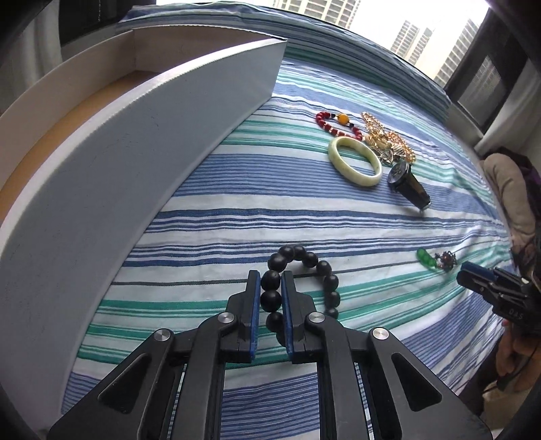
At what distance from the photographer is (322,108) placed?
29.8 centimetres

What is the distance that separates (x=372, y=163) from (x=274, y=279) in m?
0.222

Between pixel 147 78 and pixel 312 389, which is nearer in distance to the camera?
pixel 312 389

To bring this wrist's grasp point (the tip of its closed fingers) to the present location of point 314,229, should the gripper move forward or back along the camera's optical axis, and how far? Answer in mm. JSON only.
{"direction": "forward", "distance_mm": 50}

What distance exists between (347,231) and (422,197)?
13.8cm

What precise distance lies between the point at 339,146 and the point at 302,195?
11.5cm

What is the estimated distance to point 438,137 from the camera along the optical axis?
44.6cm

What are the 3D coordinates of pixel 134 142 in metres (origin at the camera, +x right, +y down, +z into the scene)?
(-0.075, -0.046, 0.092)

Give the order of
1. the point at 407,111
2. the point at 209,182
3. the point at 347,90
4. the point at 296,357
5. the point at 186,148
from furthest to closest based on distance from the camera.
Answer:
the point at 407,111, the point at 347,90, the point at 209,182, the point at 186,148, the point at 296,357

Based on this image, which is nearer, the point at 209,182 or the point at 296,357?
the point at 296,357

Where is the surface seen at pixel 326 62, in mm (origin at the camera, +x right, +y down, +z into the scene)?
(166, -462, 448)

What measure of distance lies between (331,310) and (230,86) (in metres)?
0.207

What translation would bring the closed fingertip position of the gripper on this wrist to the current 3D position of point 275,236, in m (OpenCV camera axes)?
(0.005, -0.025, 0.039)

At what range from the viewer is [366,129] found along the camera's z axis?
303 millimetres

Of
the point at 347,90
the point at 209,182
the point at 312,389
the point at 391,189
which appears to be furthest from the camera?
the point at 347,90

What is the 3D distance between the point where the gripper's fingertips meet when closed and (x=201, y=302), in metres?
0.051

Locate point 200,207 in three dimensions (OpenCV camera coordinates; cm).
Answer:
(-5.7, -1.4, 16.7)

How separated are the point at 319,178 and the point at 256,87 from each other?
0.132m

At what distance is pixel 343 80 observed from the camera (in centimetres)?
41.6

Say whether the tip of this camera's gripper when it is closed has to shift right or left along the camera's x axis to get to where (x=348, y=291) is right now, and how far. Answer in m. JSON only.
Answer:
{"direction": "right", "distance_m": 0.067}

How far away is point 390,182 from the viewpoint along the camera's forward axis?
0.233 m

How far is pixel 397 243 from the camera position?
19.7 centimetres

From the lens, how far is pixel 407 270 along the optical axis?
0.597ft

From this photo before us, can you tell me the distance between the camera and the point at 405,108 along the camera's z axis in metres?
0.462

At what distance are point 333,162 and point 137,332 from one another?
0.827 feet

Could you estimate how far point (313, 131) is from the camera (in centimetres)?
25.6

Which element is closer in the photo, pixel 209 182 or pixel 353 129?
pixel 209 182
